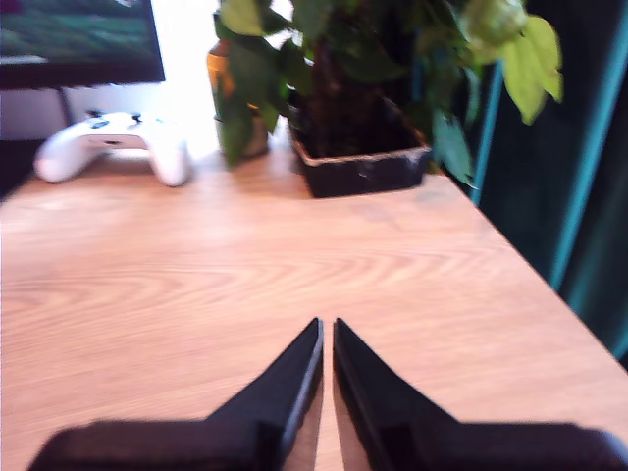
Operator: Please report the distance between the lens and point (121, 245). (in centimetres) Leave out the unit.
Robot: 37.7
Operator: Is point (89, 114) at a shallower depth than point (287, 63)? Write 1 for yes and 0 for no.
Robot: 0
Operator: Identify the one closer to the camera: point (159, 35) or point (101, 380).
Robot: point (101, 380)
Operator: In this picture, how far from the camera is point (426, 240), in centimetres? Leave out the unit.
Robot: 37.6
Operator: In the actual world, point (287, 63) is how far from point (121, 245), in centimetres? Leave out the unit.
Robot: 21.8
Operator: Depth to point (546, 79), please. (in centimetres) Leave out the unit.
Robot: 35.8
